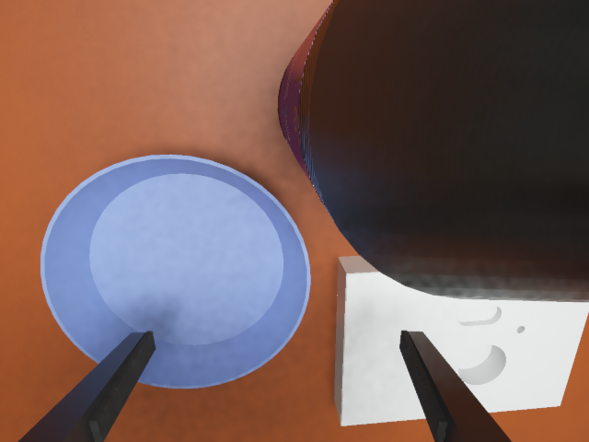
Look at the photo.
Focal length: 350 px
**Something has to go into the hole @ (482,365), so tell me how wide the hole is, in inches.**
1.0

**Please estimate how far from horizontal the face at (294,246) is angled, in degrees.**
63

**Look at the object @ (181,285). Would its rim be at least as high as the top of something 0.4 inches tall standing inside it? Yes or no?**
Yes.

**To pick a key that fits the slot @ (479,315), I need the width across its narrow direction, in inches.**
0.4

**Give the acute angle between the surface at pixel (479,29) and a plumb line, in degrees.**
31

